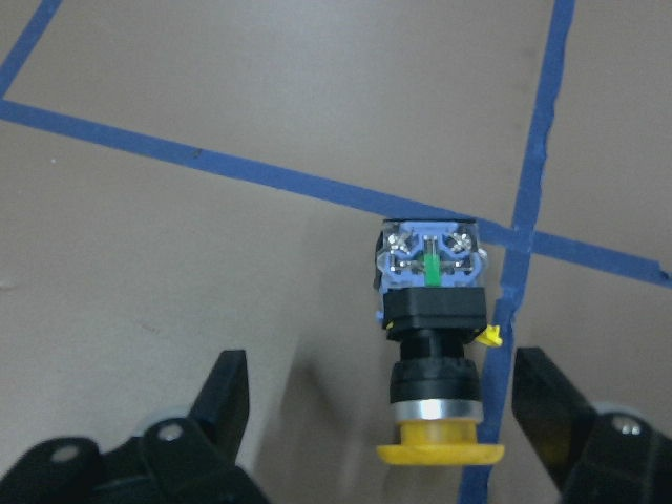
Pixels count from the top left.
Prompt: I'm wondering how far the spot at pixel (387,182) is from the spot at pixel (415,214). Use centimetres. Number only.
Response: 1.8

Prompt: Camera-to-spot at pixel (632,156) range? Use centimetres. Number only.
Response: 20.6

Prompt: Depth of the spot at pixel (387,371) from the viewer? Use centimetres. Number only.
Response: 18.0

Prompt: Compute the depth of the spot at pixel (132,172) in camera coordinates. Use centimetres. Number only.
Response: 20.7

